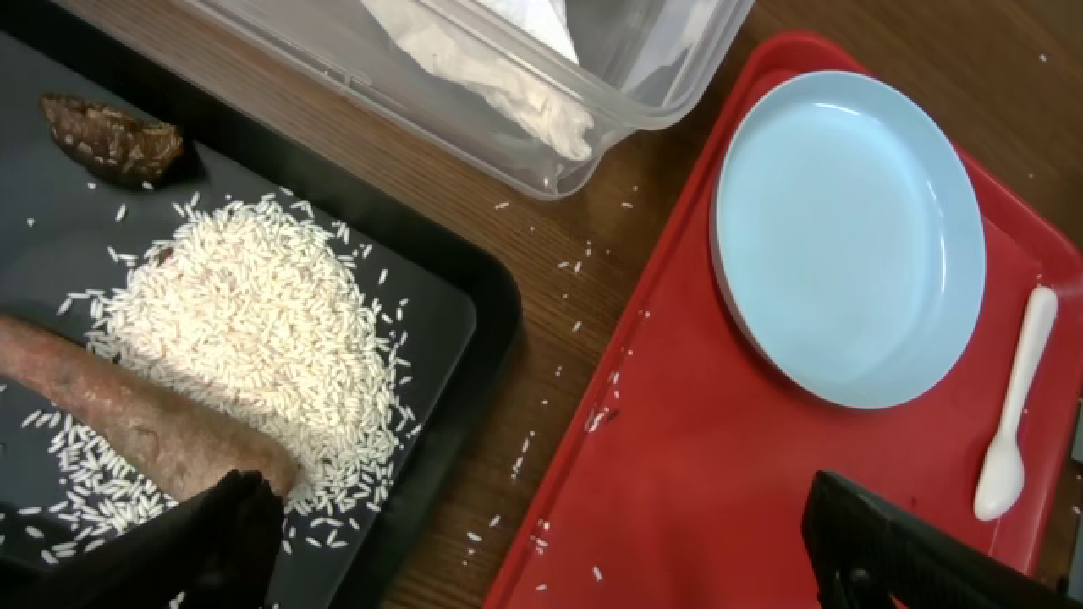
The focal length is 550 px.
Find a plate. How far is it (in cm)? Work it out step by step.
Pixel: (848, 239)
Edge pixels: (815, 395), (884, 85)
Apparent size = sqrt((884 - 815)**2 + (395 - 85)**2) = 318 px
Physical size ~ 18.1 cm
Distance from the camera = focal length * physical size / apparent size = 550 * 18.1 / 318 = 31.3 cm
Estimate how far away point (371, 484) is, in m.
0.23
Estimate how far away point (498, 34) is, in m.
0.16
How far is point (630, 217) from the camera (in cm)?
27.9
